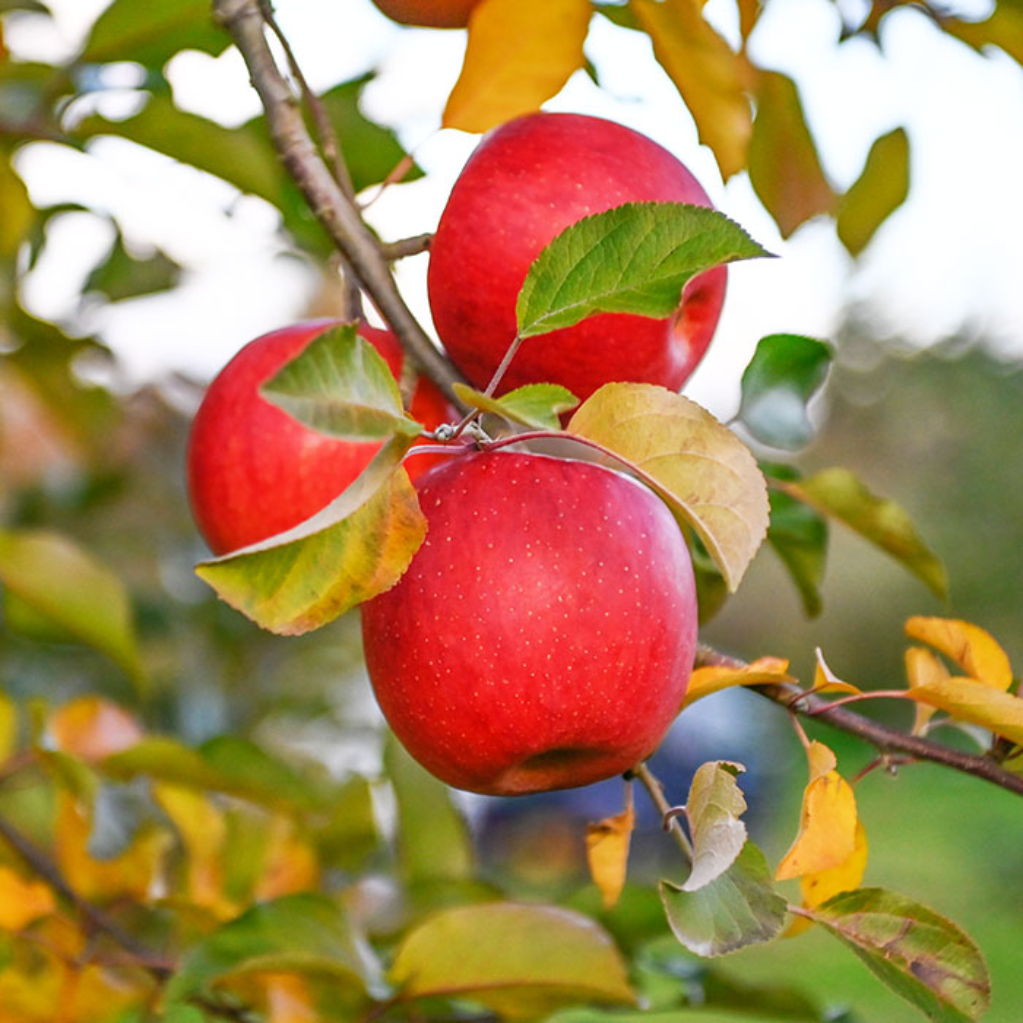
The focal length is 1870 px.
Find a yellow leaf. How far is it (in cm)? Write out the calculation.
Position in the image: (684, 465)
Opposite edges: (604, 385), (762, 541)
Size in the image = sqrt((762 - 604)^2 + (541 - 385)^2) = 222 px
Actual size ≈ 5.1 cm
Distance = focal length * actual size / size in the image = 1870 * 5.1 / 222 = 43.0 cm
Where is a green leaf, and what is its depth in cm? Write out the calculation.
Position in the image: (627, 262)
Opposite edges: (516, 306), (738, 227)
Size in the image = sqrt((738 - 516)^2 + (306 - 227)^2) = 236 px
Actual size ≈ 5.3 cm
Distance = focal length * actual size / size in the image = 1870 * 5.3 / 236 = 42.0 cm
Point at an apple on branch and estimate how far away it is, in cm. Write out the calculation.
Position in the image: (535, 626)
Opposite edges: (477, 789), (591, 465)
Size in the image = sqrt((591 - 477)^2 + (789 - 465)^2) = 343 px
Actual size ≈ 8.5 cm
Distance = focal length * actual size / size in the image = 1870 * 8.5 / 343 = 46.3 cm
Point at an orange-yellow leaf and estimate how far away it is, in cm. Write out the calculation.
Position in the image: (822, 820)
Opposite edges: (811, 873), (833, 754)
Size in the image = sqrt((833 - 811)^2 + (873 - 754)^2) = 121 px
Actual size ≈ 2.9 cm
Distance = focal length * actual size / size in the image = 1870 * 2.9 / 121 = 44.8 cm
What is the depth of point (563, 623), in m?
0.453
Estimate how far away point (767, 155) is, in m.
0.605
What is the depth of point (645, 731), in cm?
47.1
